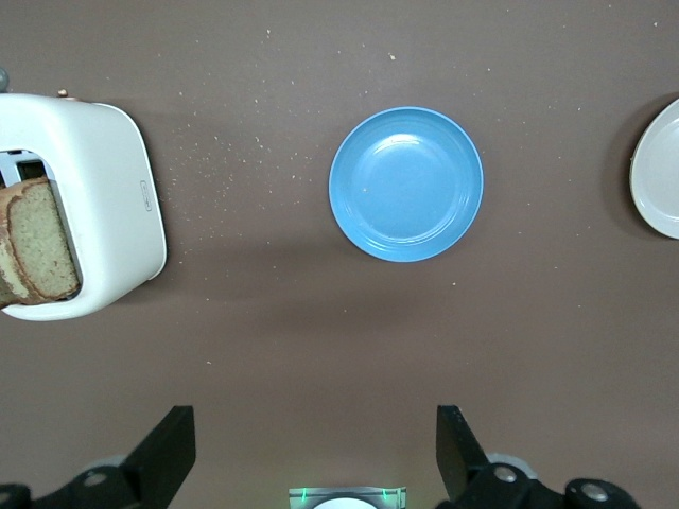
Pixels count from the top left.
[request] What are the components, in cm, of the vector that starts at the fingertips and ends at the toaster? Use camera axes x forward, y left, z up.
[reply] [23.1, 24.4, 17.4]
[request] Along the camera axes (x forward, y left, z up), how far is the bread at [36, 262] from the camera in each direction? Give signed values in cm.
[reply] [35.7, 26.9, -0.3]
